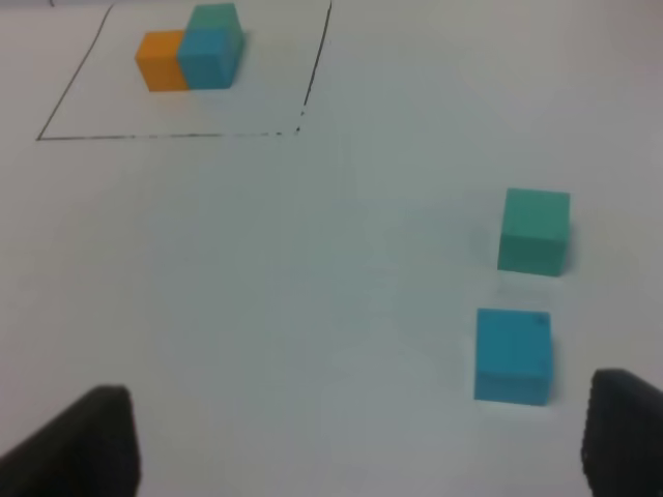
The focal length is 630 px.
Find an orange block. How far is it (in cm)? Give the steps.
Pixel: (157, 52)
Opposite edges: (159, 32), (163, 90)
Apparent span = √((163 − 159)² + (90 − 32)²) = 58 px
Actual span ≈ 5.1 cm
Depth = focal length × actual span / apparent span = 630 × 5.1 / 58 = 55.4 cm
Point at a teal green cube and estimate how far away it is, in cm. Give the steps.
Pixel: (537, 214)
Opposite edges: (530, 272), (540, 191)
Apparent span = √((540 − 530)² + (272 − 191)²) = 82 px
Actual span ≈ 5.3 cm
Depth = focal length × actual span / apparent span = 630 × 5.3 / 82 = 40.7 cm
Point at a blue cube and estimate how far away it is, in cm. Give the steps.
Pixel: (514, 339)
Opposite edges: (513, 401), (515, 310)
Apparent span = √((515 − 513)² + (401 − 310)²) = 91 px
Actual span ≈ 5.2 cm
Depth = focal length × actual span / apparent span = 630 × 5.2 / 91 = 36.0 cm
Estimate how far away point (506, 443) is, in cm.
35.3
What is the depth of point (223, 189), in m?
0.506
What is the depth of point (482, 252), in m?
0.436
